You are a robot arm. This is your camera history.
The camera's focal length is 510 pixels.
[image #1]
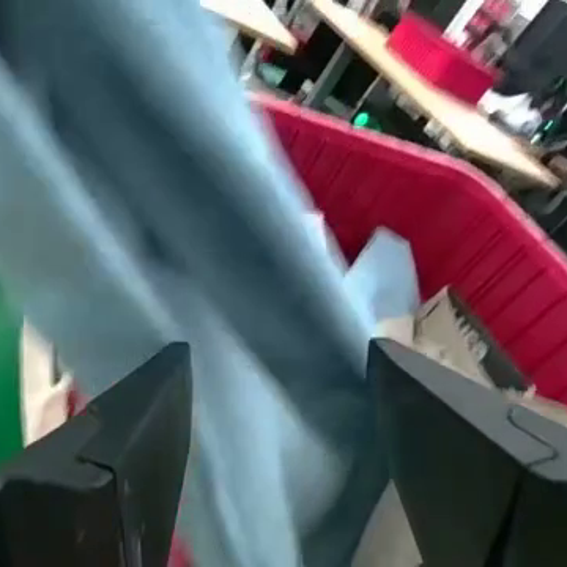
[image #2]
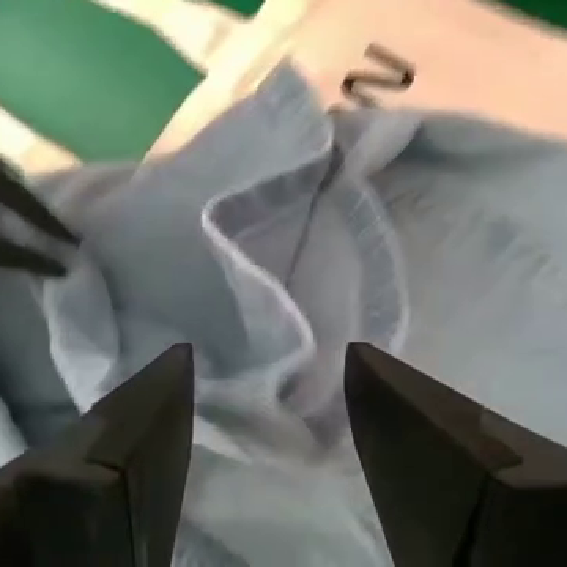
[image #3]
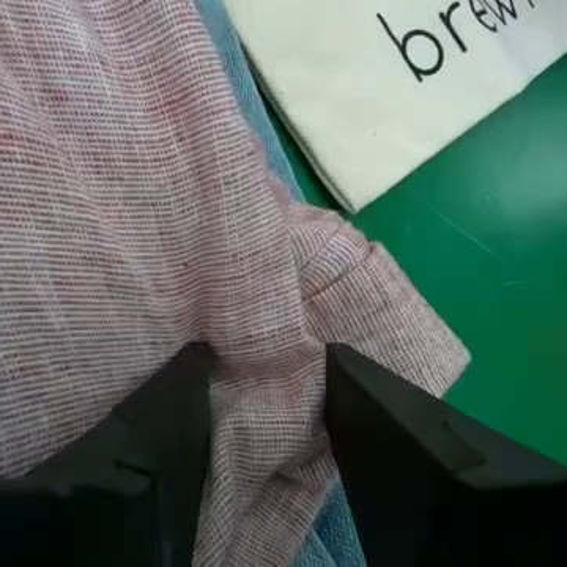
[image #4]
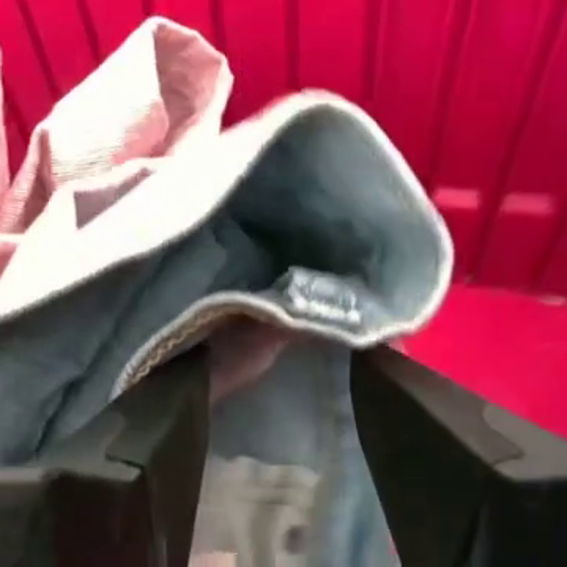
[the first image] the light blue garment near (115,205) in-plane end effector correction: 37 millimetres left, 30 millimetres up
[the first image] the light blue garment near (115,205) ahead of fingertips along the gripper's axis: 27 millimetres
